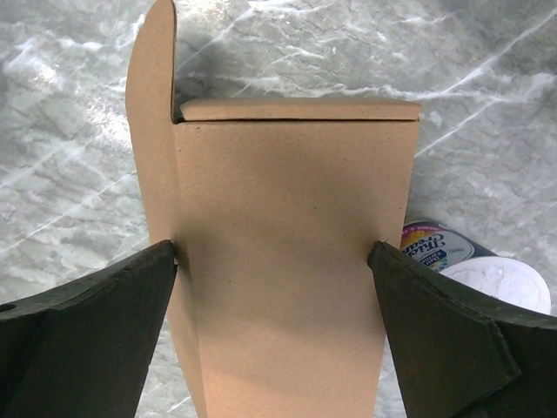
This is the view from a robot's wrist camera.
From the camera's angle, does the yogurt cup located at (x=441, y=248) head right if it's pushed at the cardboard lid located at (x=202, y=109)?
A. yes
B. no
B.
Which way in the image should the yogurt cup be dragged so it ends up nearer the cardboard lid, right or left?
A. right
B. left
B.
